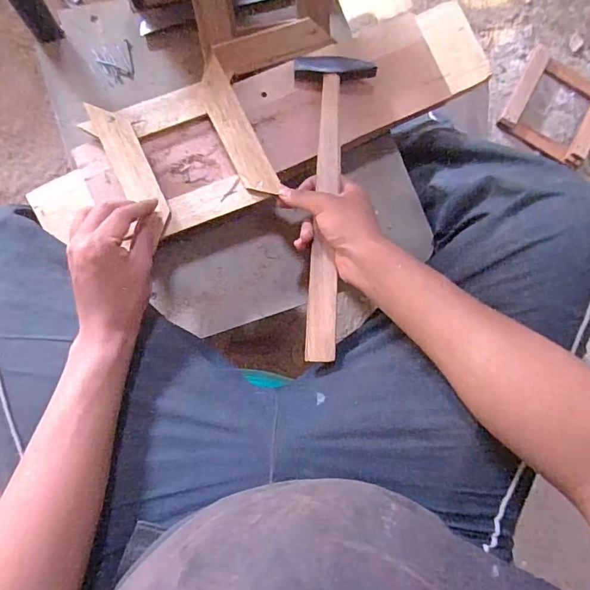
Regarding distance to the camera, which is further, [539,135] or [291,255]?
[539,135]

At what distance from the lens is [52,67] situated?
52.2 centimetres

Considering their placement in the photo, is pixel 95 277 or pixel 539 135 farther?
pixel 539 135

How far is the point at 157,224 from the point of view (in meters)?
0.466

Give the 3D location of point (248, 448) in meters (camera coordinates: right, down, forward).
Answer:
(-0.043, 0.140, 0.417)

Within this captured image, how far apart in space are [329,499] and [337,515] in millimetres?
16

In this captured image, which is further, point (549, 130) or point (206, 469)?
point (549, 130)

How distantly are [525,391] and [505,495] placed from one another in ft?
0.401

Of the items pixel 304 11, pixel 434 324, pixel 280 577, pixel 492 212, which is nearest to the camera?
pixel 280 577

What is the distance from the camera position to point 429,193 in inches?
21.99

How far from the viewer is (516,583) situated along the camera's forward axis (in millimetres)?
267

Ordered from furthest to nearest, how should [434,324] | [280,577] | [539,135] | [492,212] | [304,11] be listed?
[539,135] → [304,11] → [492,212] → [434,324] → [280,577]

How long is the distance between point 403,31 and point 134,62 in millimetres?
320

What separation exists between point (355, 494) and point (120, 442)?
21.7 centimetres

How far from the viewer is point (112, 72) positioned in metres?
0.540

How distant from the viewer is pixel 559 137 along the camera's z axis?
1.081m

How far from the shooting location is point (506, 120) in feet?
3.417

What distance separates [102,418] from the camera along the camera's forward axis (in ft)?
1.286

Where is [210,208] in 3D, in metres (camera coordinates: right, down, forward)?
(-0.091, -0.093, 0.493)

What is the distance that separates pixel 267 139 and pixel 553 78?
924 mm

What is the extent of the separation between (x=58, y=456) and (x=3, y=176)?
30.49 inches

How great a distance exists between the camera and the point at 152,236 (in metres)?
0.450

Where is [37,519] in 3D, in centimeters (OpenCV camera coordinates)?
(-19.3, 16.8, 34.4)
